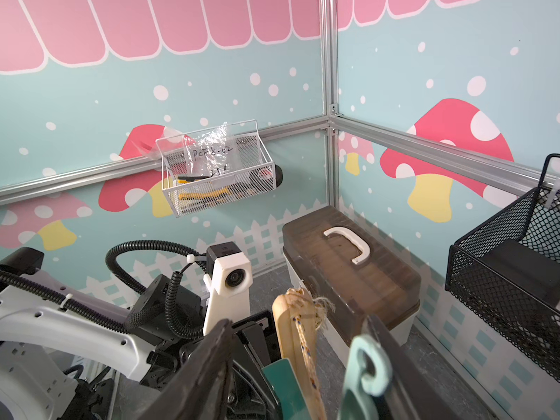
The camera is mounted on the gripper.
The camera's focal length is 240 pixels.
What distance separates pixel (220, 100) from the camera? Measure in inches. The depth is 24.2 in.
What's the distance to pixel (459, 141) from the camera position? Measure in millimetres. 397 mm, roughly.
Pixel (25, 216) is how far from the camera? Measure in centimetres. Looks like 58.4 cm.
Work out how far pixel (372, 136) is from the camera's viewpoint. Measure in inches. 21.8 in from the camera.
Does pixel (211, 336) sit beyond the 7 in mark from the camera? no
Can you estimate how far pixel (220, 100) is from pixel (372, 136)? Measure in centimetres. Somewhere around 39.5 cm.
